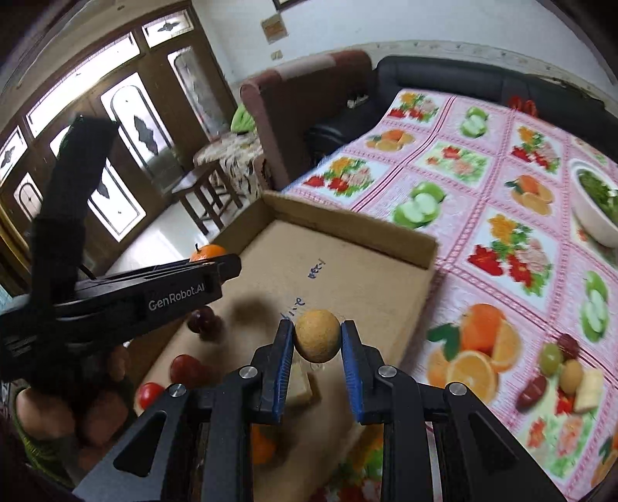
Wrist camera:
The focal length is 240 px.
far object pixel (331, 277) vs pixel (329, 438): Pixel (331, 277).
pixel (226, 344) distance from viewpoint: 19.6 centimeters.
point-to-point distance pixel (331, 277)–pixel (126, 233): 312.0 centimeters.
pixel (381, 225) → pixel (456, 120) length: 31.7 centimeters.
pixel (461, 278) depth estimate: 18.6 centimeters.
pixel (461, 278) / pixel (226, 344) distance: 21.9 centimeters.
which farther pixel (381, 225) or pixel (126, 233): Pixel (126, 233).
